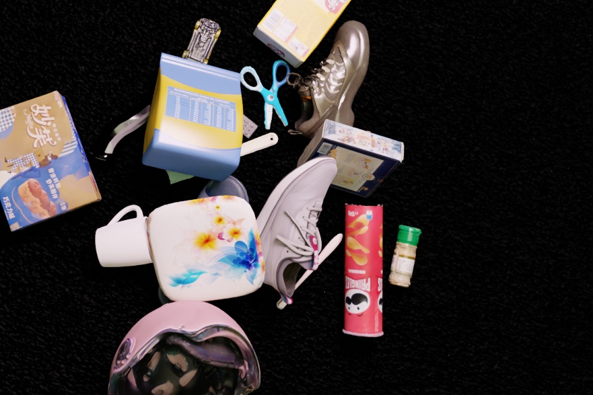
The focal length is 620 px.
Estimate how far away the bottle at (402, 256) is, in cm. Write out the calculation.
Edges: (410, 227), (398, 286)
Actual span across the line of sight ≈ 11.3 cm
Span in pixels = √((410 − 398)² + (286 − 227)²) = 60 px
Depth = focal length × actual span / span in pixels = 620 × 11.3 / 60 = 116.8 cm
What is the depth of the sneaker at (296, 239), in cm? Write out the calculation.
Edges: (317, 157), (288, 303)
Actual span across the line of sight ≈ 25.6 cm
Span in pixels = √((317 − 288)² + (303 − 157)²) = 149 px
Depth = focal length × actual span / span in pixels = 620 × 25.6 / 149 = 106.5 cm
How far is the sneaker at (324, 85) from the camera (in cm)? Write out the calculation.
Edges: (340, 27), (313, 136)
Actual span across the line of sight ≈ 20.4 cm
Span in pixels = √((340 − 313)² + (136 − 27)²) = 112 px
Depth = focal length × actual span / span in pixels = 620 × 20.4 / 112 = 112.9 cm
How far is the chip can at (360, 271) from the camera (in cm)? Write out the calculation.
Edges: (365, 205), (363, 336)
Actual span across the line of sight ≈ 23.9 cm
Span in pixels = √((365 − 363)² + (336 − 205)²) = 131 px
Depth = focal length × actual span / span in pixels = 620 × 23.9 / 131 = 113.1 cm
